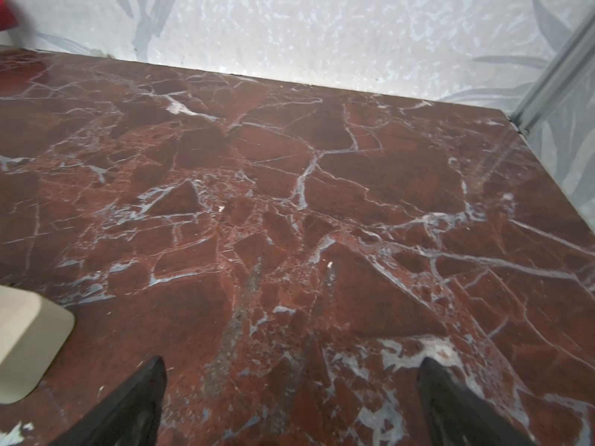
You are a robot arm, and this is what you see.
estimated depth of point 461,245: 21.9 cm.
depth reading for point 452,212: 24.1 cm.
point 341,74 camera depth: 39.2 cm.
